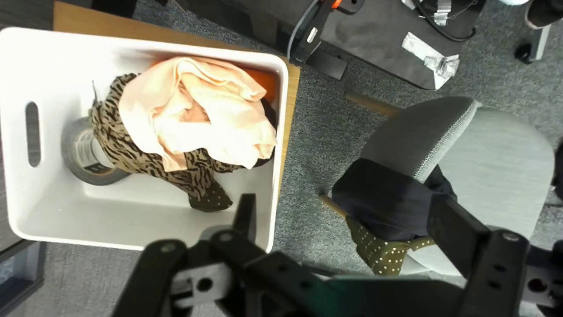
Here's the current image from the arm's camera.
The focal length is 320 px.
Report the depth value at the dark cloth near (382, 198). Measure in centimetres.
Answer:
50.4cm
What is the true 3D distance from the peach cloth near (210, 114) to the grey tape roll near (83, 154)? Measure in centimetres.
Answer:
30.0cm
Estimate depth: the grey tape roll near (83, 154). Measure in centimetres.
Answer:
58.7cm
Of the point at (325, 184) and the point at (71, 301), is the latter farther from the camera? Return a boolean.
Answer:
True
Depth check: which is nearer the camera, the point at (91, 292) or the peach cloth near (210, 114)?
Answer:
The peach cloth near (210, 114)
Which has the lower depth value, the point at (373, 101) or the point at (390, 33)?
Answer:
The point at (390, 33)
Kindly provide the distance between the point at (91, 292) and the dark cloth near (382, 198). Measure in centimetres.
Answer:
169.1cm
